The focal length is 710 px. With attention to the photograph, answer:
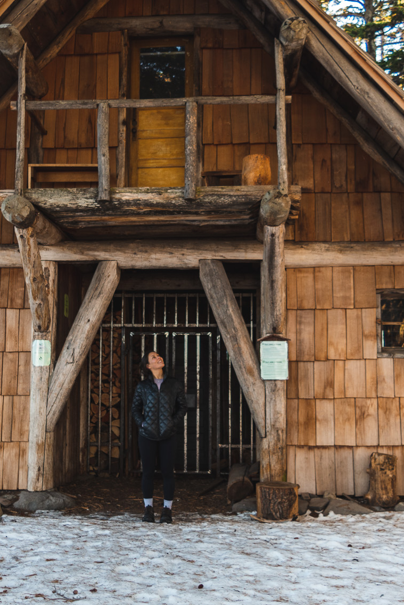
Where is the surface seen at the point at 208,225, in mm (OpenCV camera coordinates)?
(66, -833, 7576)

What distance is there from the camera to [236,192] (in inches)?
272

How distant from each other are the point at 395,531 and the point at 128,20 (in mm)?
6373

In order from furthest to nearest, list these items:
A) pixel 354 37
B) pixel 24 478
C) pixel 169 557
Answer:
pixel 354 37 → pixel 24 478 → pixel 169 557

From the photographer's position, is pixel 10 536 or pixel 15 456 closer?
pixel 10 536

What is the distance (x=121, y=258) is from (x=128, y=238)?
0.26 m

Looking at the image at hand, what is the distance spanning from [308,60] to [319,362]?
349 cm

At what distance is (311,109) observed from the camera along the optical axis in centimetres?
828

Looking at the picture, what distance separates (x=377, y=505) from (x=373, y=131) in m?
4.08

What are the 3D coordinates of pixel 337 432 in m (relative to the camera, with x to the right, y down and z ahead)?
(1.49, 1.42, 8.08)

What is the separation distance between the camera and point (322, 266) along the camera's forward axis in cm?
816

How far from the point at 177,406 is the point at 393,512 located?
2.51 meters

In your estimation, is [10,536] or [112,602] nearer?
[112,602]

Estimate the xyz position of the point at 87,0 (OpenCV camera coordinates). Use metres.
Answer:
(-1.43, -3.77, 8.46)

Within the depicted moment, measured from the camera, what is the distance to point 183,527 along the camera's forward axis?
6950 millimetres

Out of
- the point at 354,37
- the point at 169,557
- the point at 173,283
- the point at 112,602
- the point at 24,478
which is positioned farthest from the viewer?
the point at 354,37

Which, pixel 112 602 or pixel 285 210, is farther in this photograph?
pixel 285 210

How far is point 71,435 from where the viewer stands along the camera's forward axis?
367 inches

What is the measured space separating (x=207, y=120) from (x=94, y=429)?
16.0 feet

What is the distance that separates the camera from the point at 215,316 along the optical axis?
7.76 m

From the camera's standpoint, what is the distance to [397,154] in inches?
312

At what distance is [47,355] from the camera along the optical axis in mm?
7798

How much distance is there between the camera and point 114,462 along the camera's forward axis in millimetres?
10455
